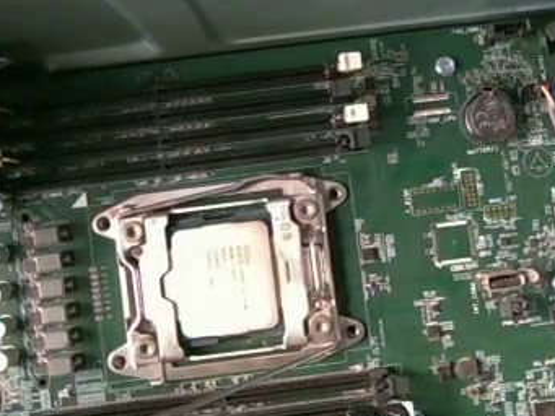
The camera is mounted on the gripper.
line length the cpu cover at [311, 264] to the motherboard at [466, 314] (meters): 0.066
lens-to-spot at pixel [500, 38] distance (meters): 0.256
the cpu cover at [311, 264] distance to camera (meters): 0.257
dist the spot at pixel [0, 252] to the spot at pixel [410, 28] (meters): 0.189
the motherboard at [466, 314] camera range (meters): 0.258
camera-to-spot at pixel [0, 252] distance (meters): 0.267
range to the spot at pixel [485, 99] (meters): 0.252
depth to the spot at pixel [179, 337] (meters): 0.261
